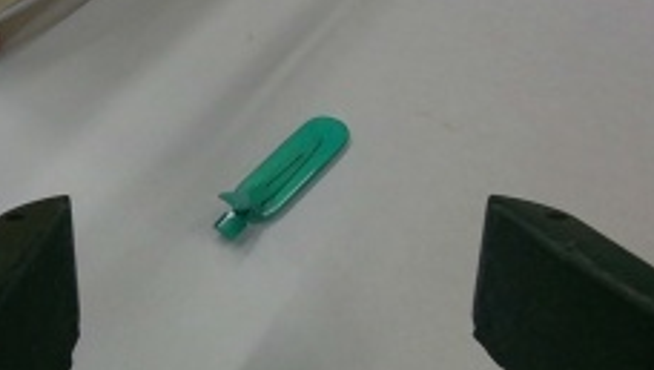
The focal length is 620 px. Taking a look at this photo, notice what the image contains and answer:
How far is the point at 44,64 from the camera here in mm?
230

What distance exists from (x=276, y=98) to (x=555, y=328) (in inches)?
5.91

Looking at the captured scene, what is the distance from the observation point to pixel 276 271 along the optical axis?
17.8 centimetres

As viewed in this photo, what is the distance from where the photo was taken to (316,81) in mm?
227

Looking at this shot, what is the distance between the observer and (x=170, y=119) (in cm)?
21.4

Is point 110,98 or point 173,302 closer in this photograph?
point 173,302

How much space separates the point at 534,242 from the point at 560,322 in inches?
0.43

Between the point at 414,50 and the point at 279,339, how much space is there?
4.91 inches

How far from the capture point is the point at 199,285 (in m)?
0.17

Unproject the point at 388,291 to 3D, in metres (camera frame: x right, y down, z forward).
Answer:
(0.016, 0.029, 0.175)

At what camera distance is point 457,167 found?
20.4cm

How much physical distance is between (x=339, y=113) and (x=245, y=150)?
1.41 inches

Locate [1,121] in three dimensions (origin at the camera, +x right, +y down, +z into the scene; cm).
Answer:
(-11.8, -2.3, 21.1)

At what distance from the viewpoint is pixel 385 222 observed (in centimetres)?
19.0

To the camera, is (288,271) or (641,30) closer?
(288,271)

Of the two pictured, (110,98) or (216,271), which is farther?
(110,98)

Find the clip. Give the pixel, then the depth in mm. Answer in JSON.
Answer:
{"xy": [282, 176], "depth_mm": 191}

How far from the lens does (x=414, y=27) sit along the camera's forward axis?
0.25m
